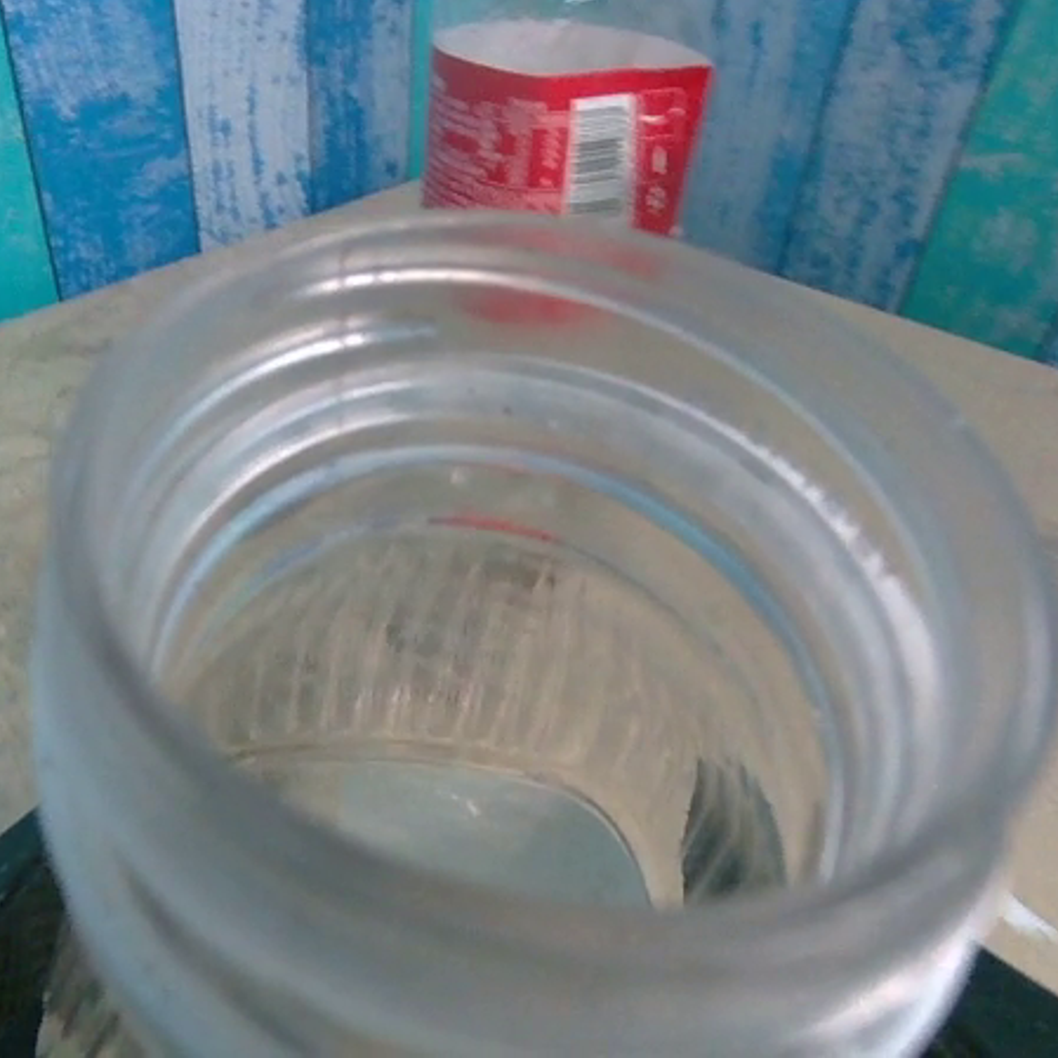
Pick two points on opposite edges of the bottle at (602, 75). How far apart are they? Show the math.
Actual size: about 7.1 cm
Opposite edges: (433, 65), (711, 82)
Size in the image = sqrt((711 - 433)^2 + (82 - 65)^2) = 279 px
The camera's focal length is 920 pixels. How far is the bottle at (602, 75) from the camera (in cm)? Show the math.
Depth = focal length * actual size / size in the image = 920 * 7.1 / 279 = 23.4 cm
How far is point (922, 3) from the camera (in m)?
0.497
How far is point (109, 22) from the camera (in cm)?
45.9
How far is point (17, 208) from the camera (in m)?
0.462
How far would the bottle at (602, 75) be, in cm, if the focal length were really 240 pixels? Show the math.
Depth = focal length * actual size / size in the image = 240 * 7.1 / 279 = 6.1 cm
